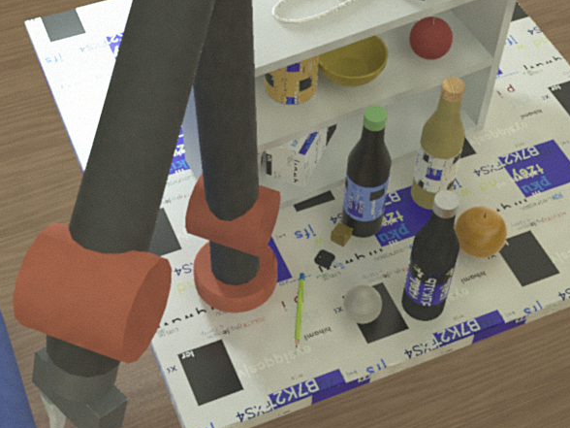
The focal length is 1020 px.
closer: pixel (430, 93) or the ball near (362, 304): The ball near (362, 304).
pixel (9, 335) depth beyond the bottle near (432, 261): 1.07 m.
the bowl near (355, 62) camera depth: 1.47 m.
